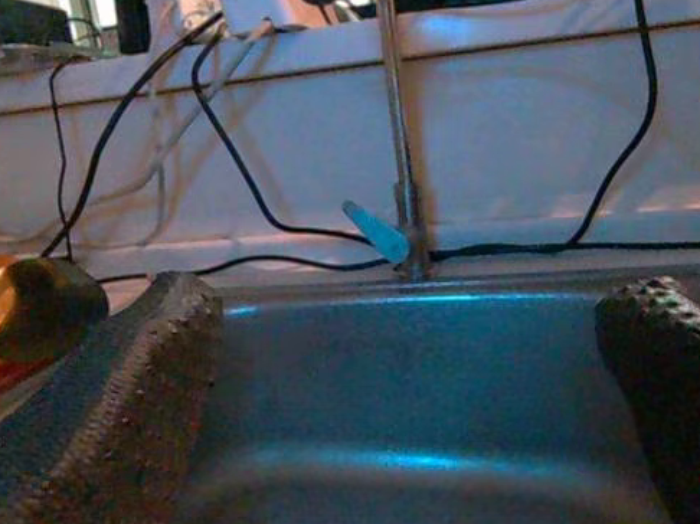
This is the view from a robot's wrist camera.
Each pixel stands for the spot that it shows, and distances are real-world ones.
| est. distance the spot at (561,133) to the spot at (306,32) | 24.9 centimetres |
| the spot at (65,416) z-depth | 6.3 centimetres |
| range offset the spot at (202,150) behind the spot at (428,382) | 8.8 centimetres |
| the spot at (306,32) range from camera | 52.6 centimetres |
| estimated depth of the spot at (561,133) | 51.4 centimetres |
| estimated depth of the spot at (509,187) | 54.5 centimetres |
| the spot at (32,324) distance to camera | 45.6 centimetres |
